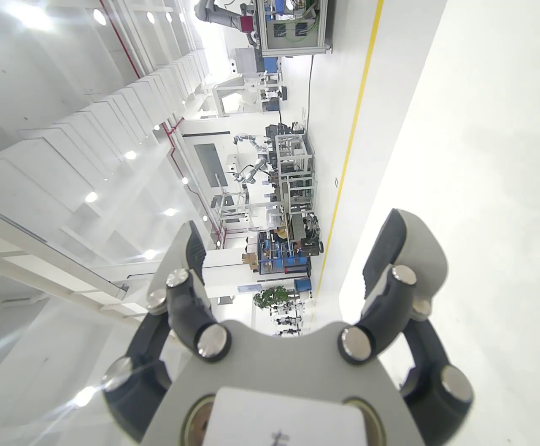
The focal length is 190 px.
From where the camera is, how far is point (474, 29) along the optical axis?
19.4 cm

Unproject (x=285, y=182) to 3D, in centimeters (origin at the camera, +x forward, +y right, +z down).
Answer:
(417.9, -2.0, -57.8)

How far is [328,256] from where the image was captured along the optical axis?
3.656 meters

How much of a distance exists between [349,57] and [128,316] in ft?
25.242

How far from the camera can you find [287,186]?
4180mm

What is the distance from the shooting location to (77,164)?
3.109 metres

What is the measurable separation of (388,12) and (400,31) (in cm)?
25.7

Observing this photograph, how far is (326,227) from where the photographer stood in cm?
373.2

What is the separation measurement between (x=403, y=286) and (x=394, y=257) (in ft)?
0.049

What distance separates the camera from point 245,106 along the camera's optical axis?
5.659 meters

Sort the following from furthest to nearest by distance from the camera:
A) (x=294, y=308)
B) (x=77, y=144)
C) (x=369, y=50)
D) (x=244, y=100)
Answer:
1. (x=294, y=308)
2. (x=244, y=100)
3. (x=77, y=144)
4. (x=369, y=50)

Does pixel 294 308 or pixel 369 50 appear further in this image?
pixel 294 308

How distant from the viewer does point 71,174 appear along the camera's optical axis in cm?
314.9

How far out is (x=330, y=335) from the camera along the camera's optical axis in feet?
0.192

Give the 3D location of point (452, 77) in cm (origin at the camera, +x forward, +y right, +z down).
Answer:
(22.4, 19.9, -15.6)

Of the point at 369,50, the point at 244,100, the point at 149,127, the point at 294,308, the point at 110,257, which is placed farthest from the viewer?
the point at 294,308

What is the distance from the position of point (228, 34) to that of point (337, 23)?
14.270ft

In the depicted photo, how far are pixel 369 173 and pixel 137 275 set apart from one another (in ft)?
21.613

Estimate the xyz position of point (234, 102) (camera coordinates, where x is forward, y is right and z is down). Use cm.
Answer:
(562.0, -156.1, -318.1)

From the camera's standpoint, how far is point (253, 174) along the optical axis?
12.964 feet

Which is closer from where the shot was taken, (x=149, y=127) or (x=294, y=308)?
(x=149, y=127)

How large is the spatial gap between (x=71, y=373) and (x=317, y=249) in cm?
554.4

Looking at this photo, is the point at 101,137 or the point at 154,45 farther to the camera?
the point at 154,45
